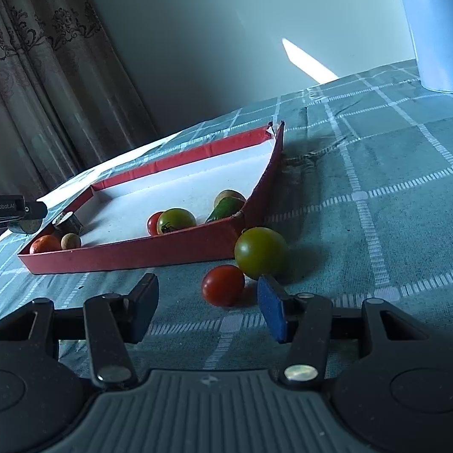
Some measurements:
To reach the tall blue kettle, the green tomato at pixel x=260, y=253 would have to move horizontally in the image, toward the right.
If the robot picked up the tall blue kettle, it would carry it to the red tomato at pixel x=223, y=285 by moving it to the left in the frame.
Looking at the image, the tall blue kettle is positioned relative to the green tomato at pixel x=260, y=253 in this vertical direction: up.
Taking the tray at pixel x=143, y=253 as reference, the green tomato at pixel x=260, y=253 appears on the right side in the photo.
